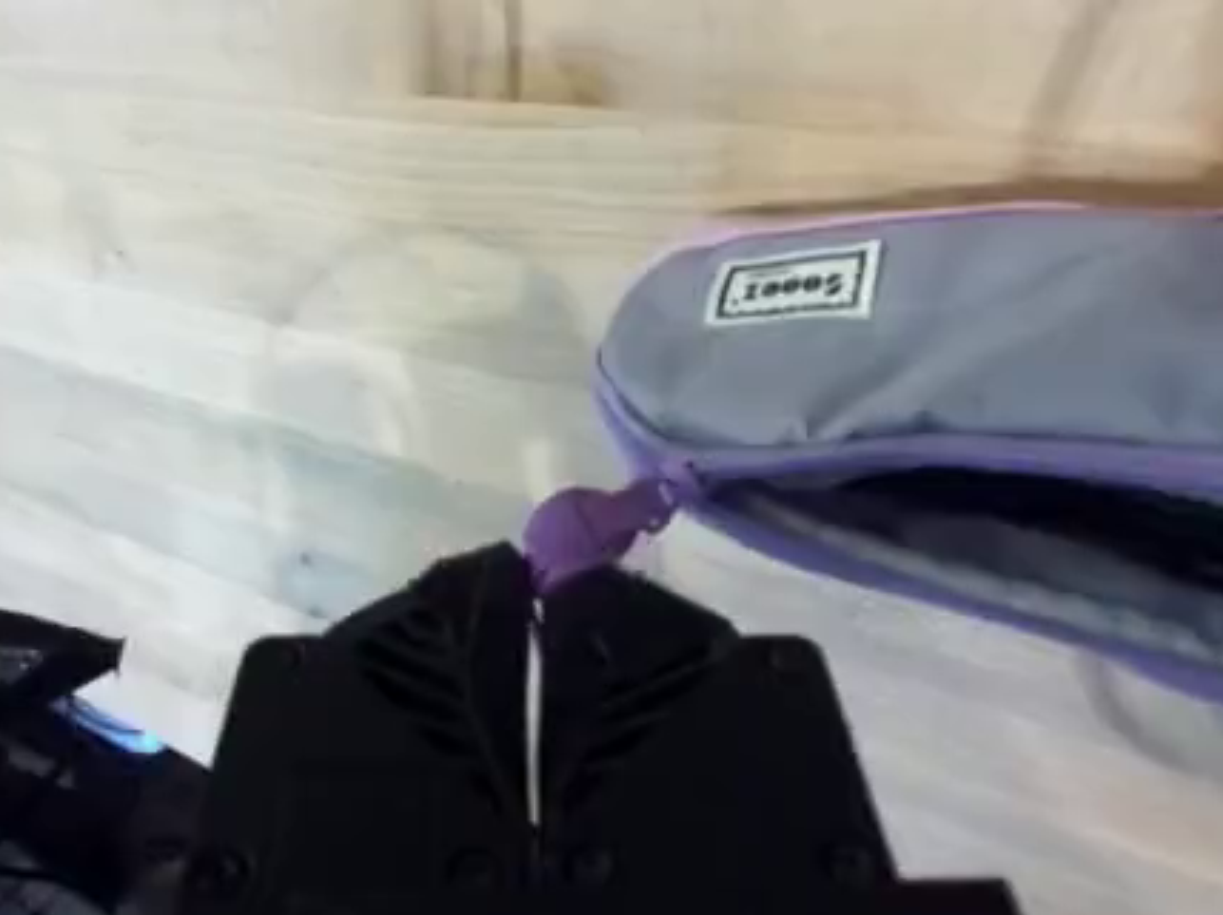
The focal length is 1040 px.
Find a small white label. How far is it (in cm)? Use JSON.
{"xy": [816, 283], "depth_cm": 23.9}
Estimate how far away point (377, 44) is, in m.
0.35
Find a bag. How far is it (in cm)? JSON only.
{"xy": [1044, 414], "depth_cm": 19.4}
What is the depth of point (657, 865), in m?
0.11
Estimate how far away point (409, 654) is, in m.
0.15
